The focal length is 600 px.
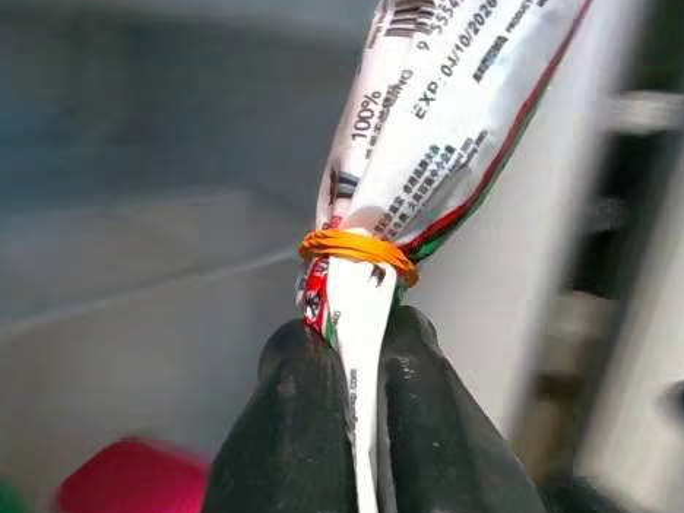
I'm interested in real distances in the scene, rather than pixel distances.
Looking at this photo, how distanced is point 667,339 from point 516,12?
0.238 m

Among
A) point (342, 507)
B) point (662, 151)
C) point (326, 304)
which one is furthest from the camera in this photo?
point (662, 151)

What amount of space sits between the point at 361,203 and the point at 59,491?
283 mm

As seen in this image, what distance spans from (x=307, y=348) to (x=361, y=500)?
2.0 cm

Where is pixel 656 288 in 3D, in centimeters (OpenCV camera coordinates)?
(14.4, 1.5, 28.3)

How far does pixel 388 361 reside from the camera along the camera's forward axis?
76 mm

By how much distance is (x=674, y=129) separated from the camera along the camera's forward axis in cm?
27.2

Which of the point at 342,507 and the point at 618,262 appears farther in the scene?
the point at 618,262

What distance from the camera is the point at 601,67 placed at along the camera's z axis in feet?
0.945

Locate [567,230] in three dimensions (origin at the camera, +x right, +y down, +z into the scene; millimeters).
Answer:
(114, -13, 312)

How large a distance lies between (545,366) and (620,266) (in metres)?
0.070

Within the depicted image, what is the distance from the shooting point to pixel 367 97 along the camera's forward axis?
3.63 inches

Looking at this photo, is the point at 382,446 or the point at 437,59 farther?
the point at 437,59

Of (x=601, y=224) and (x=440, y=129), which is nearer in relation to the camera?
(x=440, y=129)

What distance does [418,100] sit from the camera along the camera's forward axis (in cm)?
9.0

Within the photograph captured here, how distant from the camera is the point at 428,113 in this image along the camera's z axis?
89 mm

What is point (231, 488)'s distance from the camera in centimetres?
6.0

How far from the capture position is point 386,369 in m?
0.075

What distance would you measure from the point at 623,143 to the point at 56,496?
329 mm

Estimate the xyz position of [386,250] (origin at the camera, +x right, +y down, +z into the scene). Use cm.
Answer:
(0.6, -0.1, 8.7)

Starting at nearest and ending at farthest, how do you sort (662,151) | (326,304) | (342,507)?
(342,507), (326,304), (662,151)

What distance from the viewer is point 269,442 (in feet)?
0.207

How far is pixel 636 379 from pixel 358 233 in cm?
25.4
